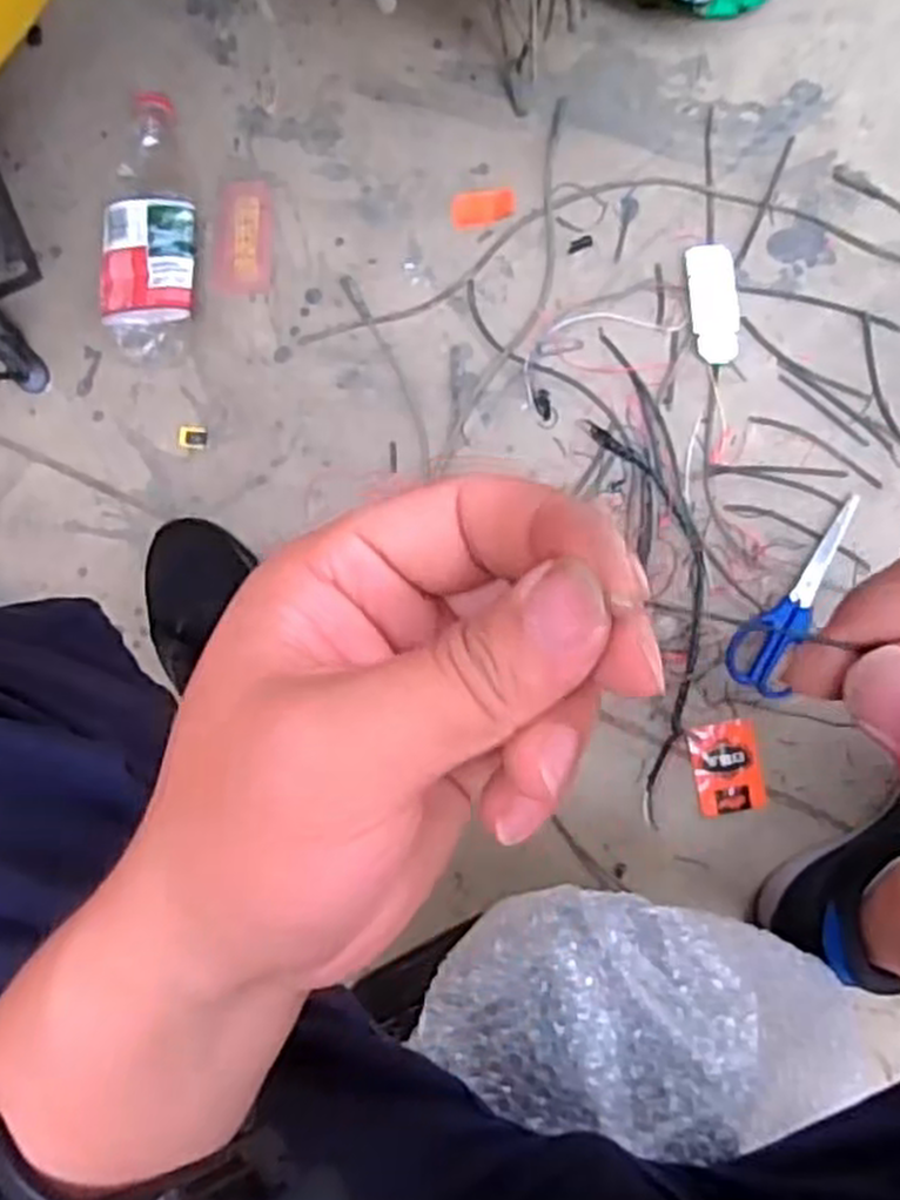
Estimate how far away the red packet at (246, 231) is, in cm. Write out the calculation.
Edges: (244, 180), (242, 297)
Actual size: about 9.5 cm
Apparent size = sqrt((244 - 242)^2 + (297 - 180)^2) = 117 px
Focal length: about 910 px
Distance = focal length * actual size / apparent size = 910 * 9.5 / 117 = 73.9 cm
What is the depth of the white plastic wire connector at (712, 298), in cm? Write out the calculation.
Edges: (708, 244), (720, 366)
Actual size: about 9.6 cm
Apparent size = sqrt((720 - 708)^2 + (366 - 244)^2) = 123 px
Distance = focal length * actual size / apparent size = 910 * 9.6 / 123 = 71.0 cm
